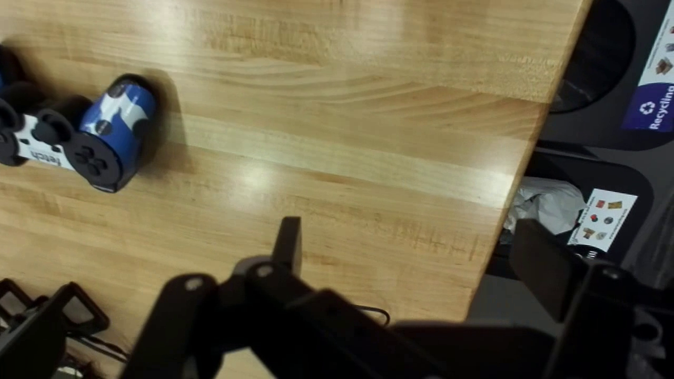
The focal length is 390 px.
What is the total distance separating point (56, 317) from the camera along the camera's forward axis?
392 mm

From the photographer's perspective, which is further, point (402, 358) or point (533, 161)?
point (533, 161)

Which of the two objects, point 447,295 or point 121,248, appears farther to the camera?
point 121,248

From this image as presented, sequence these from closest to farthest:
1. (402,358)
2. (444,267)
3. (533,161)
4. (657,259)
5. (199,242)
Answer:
(402,358), (444,267), (199,242), (533,161), (657,259)

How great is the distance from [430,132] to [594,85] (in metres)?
0.564

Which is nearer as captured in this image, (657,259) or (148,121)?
(148,121)

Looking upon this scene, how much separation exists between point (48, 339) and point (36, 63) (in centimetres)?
26.4

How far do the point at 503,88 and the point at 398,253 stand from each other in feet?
0.489

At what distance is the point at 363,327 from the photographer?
0.276 ft

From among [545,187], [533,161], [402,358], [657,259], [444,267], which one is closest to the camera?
[402,358]

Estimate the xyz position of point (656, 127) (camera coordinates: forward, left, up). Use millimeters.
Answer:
(660, -544, 106)

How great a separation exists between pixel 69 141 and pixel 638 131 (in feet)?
2.679

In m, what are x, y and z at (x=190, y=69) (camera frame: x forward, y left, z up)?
(0.285, 0.108, 0.089)

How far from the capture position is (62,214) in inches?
14.85

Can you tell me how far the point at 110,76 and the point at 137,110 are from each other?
0.048 meters

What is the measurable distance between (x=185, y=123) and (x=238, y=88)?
0.057 m

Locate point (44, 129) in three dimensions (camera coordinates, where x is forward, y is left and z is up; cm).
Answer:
(27.2, 20.6, 4.3)

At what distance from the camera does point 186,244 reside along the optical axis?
363mm

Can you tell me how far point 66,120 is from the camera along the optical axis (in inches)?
10.65

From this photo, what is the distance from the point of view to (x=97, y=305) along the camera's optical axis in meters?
0.429

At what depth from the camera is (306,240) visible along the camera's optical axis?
0.332 meters

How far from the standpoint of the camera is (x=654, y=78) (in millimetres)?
630

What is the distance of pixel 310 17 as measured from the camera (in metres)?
0.252
